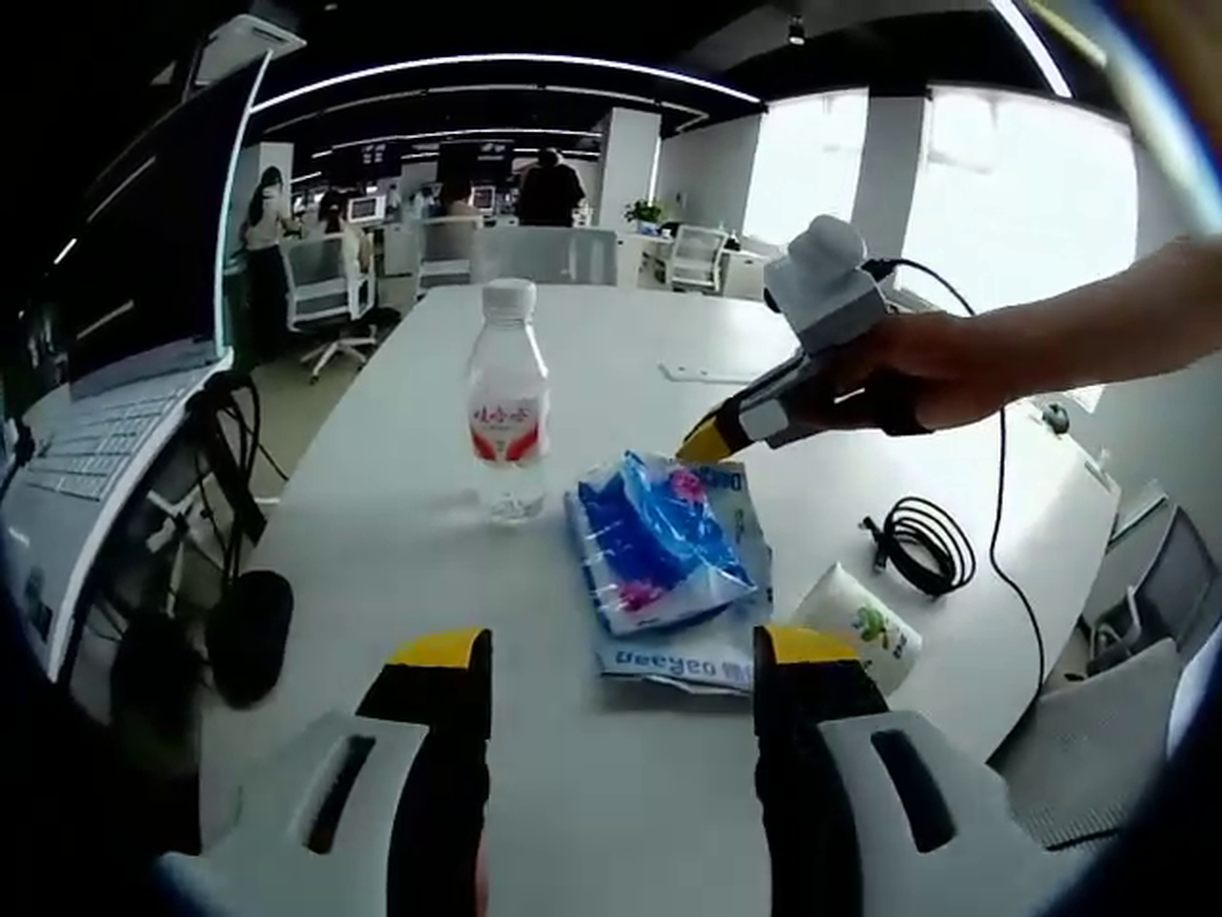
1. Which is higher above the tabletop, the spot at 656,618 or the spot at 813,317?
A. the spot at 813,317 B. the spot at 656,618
A
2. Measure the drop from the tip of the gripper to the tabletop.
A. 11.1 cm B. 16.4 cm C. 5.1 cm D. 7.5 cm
A
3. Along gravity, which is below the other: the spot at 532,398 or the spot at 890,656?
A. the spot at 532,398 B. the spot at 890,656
B
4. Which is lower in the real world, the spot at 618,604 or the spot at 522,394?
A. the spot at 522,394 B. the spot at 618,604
B
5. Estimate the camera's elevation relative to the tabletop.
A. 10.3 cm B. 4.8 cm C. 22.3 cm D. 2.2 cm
C
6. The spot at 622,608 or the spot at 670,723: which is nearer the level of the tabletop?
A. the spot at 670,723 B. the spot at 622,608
A
